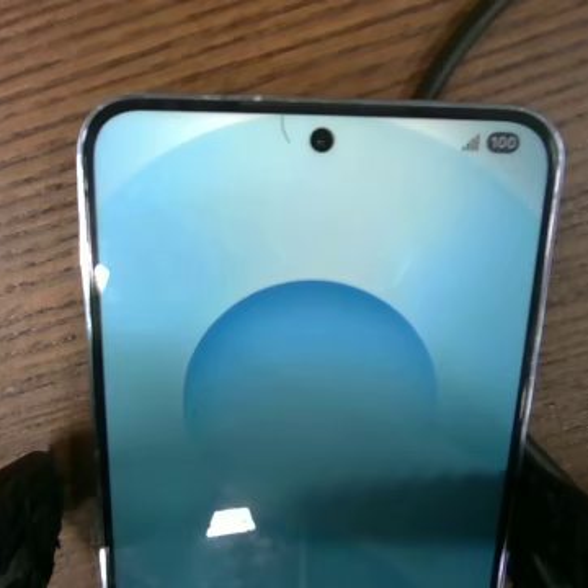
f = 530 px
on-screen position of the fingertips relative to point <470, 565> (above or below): Above.
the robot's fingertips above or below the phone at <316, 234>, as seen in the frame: Below.
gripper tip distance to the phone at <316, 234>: 2 in.
